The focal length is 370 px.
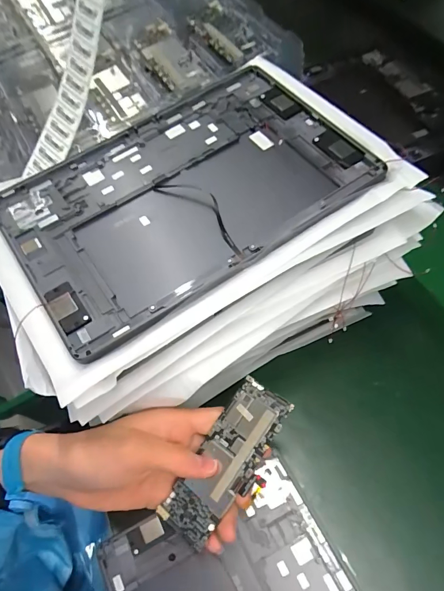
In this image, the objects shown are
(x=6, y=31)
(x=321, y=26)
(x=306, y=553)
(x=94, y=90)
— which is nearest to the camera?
(x=306, y=553)

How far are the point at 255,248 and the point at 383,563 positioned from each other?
0.280 metres

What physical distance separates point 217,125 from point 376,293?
20.1 centimetres

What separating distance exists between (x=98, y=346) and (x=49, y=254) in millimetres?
87

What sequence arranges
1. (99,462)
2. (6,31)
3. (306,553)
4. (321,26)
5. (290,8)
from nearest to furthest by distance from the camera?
(99,462) → (306,553) → (6,31) → (290,8) → (321,26)

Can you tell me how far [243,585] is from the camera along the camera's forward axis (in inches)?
9.77

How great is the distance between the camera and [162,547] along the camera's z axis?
266 mm

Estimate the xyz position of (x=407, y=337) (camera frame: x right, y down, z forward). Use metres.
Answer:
(0.186, 0.046, 0.363)

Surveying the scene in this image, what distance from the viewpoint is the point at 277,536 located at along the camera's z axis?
26.4 centimetres

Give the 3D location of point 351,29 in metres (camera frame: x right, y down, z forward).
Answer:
(0.285, -0.562, 0.904)

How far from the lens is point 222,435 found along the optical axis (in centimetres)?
26.6

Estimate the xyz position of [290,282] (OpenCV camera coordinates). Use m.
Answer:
(0.049, -0.005, 0.266)

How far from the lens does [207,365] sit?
251mm

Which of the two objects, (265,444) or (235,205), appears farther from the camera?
(235,205)

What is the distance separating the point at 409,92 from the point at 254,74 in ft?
1.163

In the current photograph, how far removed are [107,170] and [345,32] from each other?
0.843 metres

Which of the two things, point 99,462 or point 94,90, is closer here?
point 99,462

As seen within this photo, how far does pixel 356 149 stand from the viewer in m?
0.299

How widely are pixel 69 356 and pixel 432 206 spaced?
0.273 metres

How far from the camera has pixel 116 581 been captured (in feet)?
0.843

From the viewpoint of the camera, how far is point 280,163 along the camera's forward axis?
30.6 centimetres

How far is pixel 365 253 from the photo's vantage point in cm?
27.5
